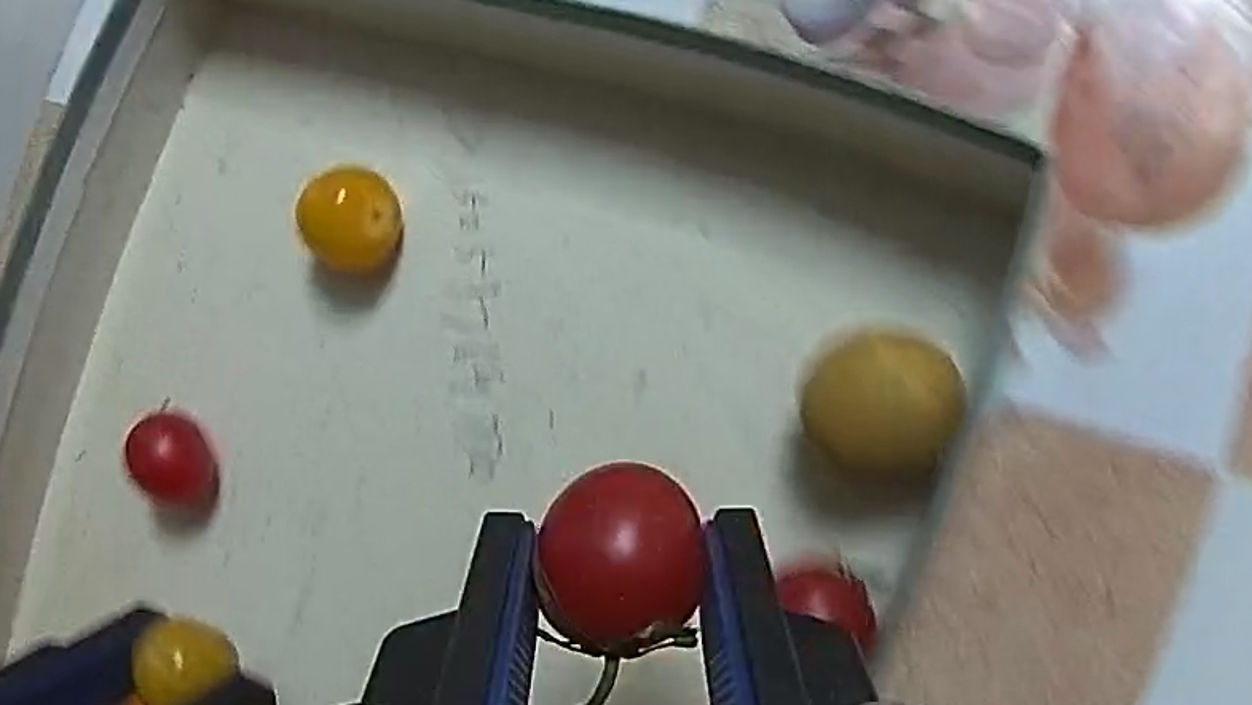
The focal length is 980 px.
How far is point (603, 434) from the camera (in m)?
0.189
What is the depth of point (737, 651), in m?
0.087
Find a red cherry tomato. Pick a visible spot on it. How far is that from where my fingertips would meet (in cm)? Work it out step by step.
Where the fingertips would meet: pixel (620, 568), depth ~ 12.9 cm
Red cherry tomato: pixel (619, 546), depth ~ 10.6 cm
Ahead = object depth - fingertip depth = 10.6 - 12.9 = -2.3 cm
Right of the fingertips ~ 0.0 cm
Down from the fingertips ~ -0.9 cm
Distance = sqrt(ahead**2 + right**2 + down**2) = sqrt((-2.3)**2 + 0.0**2 + (-0.9)**2) = 2.5 cm
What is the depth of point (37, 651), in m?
0.158
